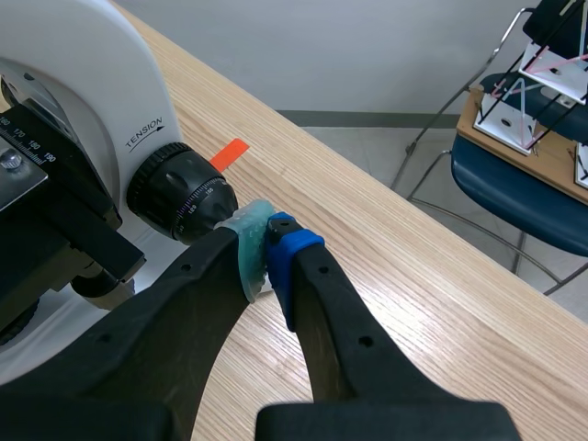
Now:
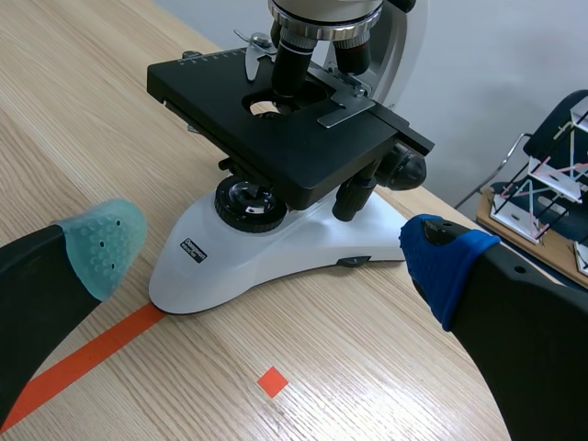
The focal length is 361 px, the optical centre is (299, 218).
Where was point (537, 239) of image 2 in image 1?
[529, 149]
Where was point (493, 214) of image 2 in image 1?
[478, 123]
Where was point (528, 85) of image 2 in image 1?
out of view
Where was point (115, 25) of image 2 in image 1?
out of view
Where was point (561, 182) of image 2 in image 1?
[564, 76]
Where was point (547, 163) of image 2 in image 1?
[548, 49]
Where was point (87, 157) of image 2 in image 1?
out of view
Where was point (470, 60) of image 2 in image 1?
out of view
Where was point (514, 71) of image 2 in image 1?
out of view
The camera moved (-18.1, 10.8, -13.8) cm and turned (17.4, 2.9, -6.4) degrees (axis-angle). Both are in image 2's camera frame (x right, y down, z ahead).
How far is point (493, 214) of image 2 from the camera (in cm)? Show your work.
In image 1: (478, 123)
Lens distortion: small
Corrected for the turn = (478, 123) rotated by (-17.4, -2.9, 6.4) degrees = (455, 254)
Parallax in y = 254 - 214 = 40 px
Pixels from centre = 254 - 218 = 36 px
Depth = (focal length * move down - pixels from centre * move ahead) / parallax = (361 * 10.8 - 36 * (-13.8)) / 40 = (3898.8 - (-496.8)) / 40 = 4395.6 / 40 = 109.9 cm
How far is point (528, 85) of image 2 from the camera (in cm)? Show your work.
In image 1: out of view, so can't triangulate
Estimated depth ≈ 124.9 cm
